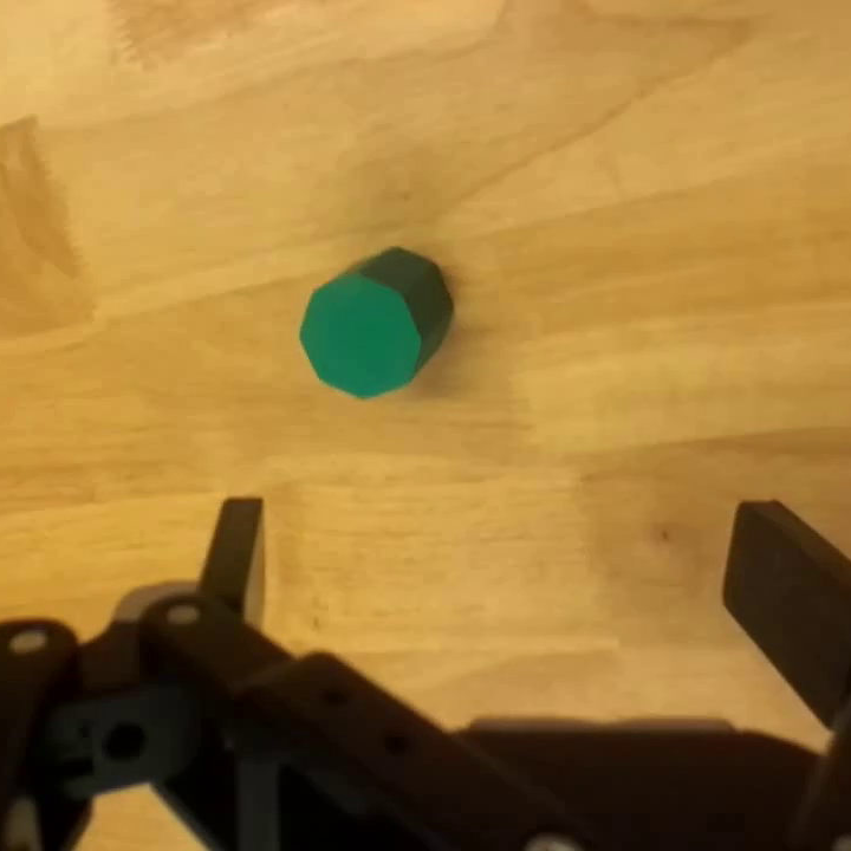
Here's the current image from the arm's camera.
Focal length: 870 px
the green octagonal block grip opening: 5.1 cm
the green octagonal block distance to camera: 25.9 cm
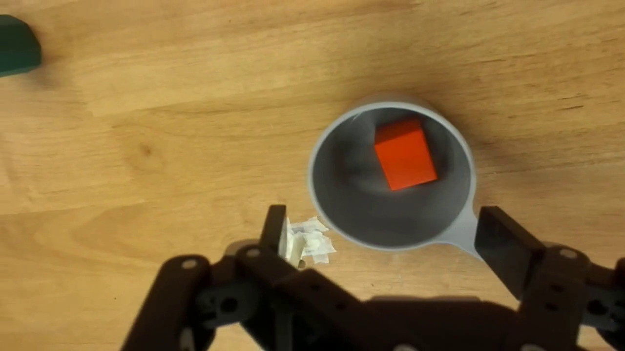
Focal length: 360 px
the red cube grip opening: 2.8 cm
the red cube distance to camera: 20.5 cm
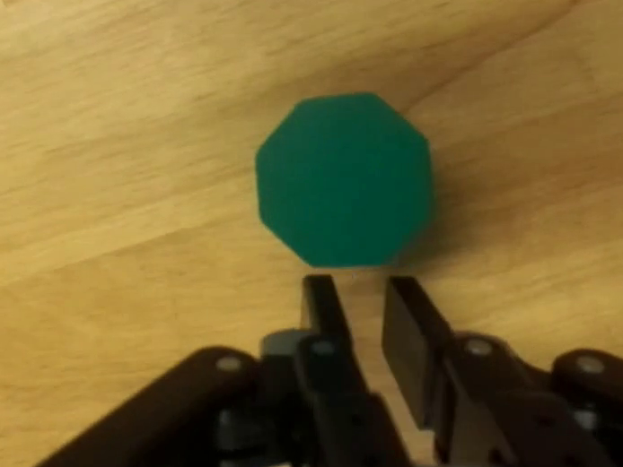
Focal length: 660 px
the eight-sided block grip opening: 3.8 cm
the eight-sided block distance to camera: 14.1 cm
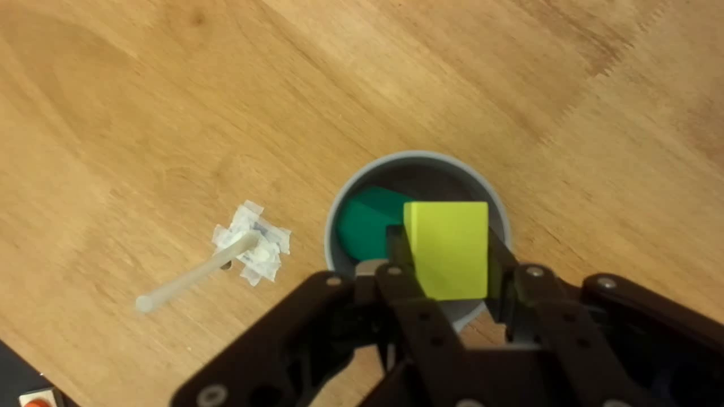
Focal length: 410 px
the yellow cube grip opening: 2.8 cm
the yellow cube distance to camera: 15.1 cm
